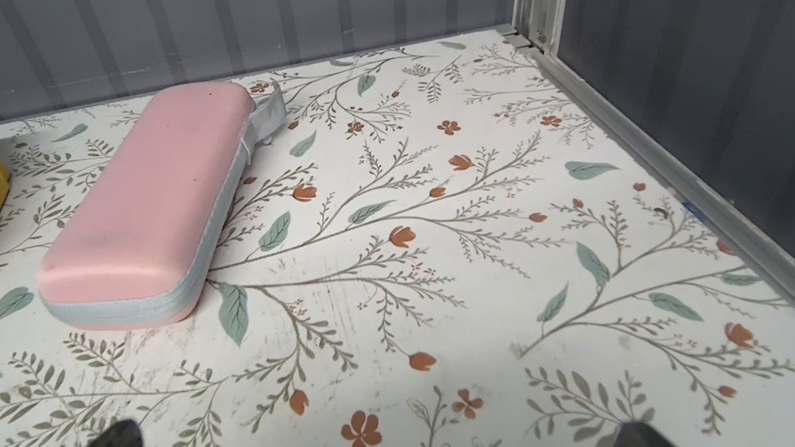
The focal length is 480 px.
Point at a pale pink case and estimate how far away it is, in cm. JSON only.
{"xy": [153, 208], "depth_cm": 25.0}
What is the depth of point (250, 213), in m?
0.31
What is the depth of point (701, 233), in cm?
27.3
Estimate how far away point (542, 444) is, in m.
0.19
